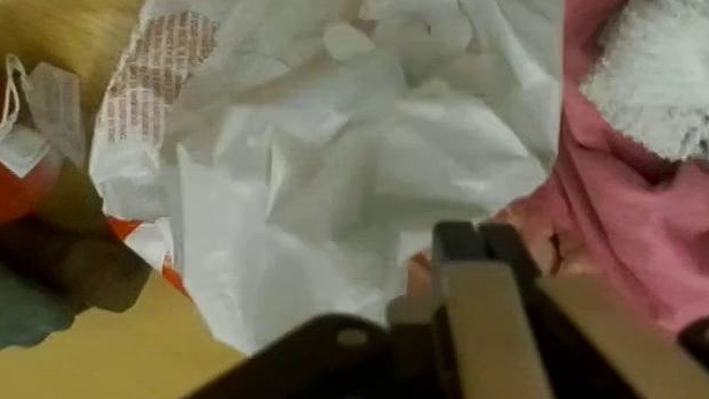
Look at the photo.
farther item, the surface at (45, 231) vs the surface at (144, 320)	the surface at (144, 320)
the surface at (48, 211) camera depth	46.5 centimeters
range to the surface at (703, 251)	33.4 centimeters
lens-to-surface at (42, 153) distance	36.8 centimeters
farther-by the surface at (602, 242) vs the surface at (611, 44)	5.5 centimeters
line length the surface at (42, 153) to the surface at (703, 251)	27.8 centimeters
